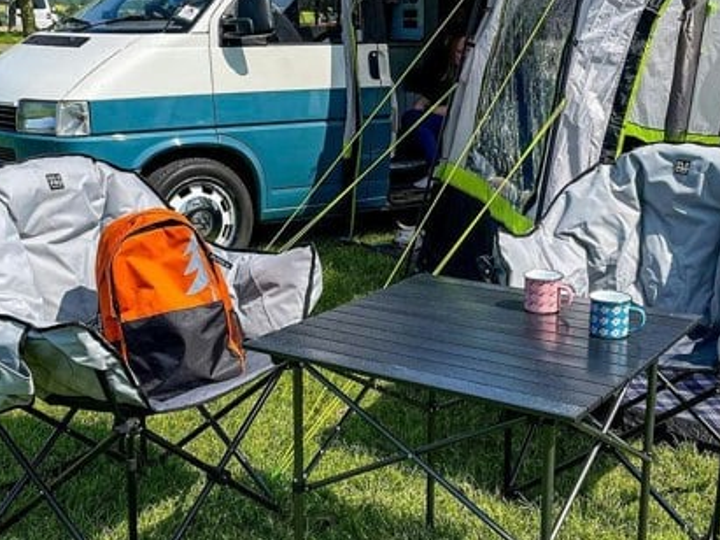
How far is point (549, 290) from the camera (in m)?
3.041
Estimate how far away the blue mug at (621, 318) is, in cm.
279.5
